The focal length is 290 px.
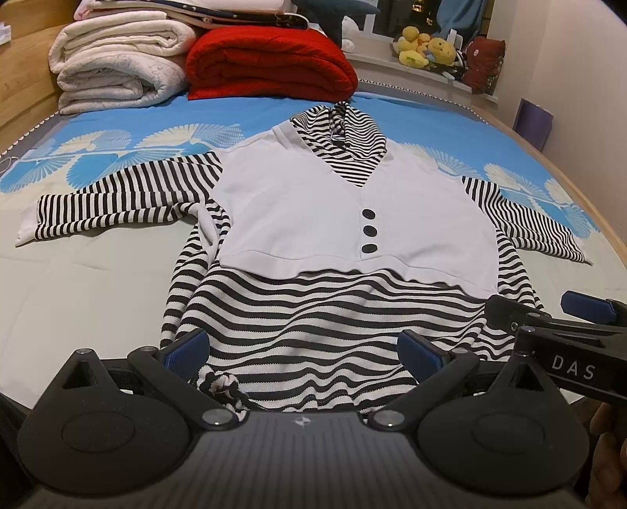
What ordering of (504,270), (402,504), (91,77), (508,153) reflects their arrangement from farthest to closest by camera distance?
(508,153) > (91,77) > (504,270) > (402,504)

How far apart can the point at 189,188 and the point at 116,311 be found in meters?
0.226

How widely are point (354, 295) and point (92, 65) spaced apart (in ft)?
3.586

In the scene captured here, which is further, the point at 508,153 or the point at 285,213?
the point at 508,153

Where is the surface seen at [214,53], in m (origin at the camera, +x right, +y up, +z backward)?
(-0.281, 0.636, -0.694)

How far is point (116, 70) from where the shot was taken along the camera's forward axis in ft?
2.146

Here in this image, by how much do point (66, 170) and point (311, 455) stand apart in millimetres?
725

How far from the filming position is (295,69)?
77.5 cm

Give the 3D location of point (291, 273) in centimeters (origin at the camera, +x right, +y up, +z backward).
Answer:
(-1.7, -1.3, -32.0)

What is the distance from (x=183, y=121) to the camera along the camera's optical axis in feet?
2.162

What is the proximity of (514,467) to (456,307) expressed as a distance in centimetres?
31.4

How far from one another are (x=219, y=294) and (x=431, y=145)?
28.74 inches

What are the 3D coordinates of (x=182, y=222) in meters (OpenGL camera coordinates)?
(-0.175, 0.055, -0.386)

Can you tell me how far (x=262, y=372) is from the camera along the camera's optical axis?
0.235 metres

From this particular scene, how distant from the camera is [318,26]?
0.858 meters

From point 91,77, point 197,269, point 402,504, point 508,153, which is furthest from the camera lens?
point 508,153

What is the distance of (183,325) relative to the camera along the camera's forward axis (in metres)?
0.229

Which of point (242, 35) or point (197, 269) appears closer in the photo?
point (197, 269)

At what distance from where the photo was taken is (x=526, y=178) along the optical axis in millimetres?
710

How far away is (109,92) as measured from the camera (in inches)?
27.85

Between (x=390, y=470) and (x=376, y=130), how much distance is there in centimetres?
71.6

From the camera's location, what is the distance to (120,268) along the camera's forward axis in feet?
1.034

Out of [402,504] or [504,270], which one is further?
[504,270]
